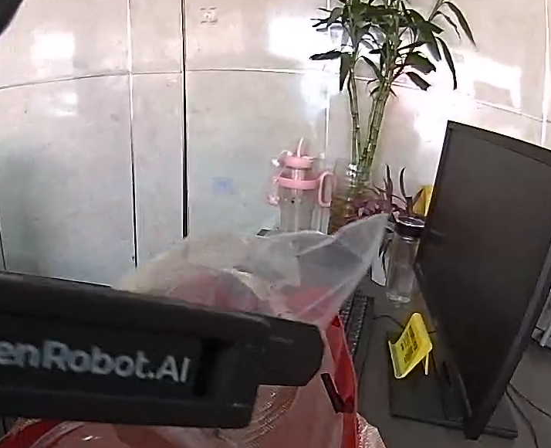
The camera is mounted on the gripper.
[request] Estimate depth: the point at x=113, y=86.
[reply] 138.0 cm.
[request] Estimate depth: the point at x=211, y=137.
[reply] 136.9 cm.
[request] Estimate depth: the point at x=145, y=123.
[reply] 139.6 cm.
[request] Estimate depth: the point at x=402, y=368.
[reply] 69.1 cm.
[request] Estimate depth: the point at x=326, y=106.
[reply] 127.6 cm.
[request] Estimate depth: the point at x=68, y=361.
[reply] 6.0 cm.
